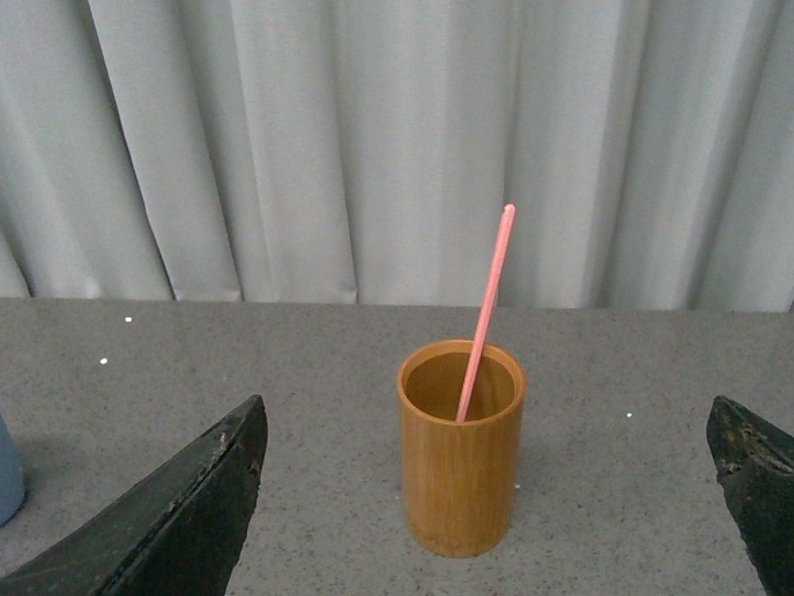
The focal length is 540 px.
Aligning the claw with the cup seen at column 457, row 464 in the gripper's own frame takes 0.006m right and 0.184m down.
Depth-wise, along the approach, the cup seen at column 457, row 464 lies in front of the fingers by 0.152m.
